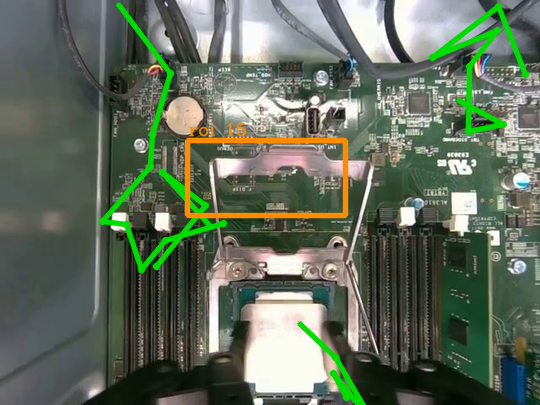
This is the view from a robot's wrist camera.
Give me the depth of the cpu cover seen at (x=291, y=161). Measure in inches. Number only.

6.8

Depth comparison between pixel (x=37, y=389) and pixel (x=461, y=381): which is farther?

pixel (x=37, y=389)

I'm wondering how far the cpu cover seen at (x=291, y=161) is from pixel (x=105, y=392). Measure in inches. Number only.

4.9

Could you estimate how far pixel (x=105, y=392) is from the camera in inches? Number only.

3.6

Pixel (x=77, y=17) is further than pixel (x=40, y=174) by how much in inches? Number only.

0.9

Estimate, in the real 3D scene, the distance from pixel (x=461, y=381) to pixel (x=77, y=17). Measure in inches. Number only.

7.9

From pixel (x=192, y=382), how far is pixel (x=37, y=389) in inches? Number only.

2.8

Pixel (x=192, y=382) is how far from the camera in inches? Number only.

3.8

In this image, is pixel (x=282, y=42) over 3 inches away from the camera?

yes

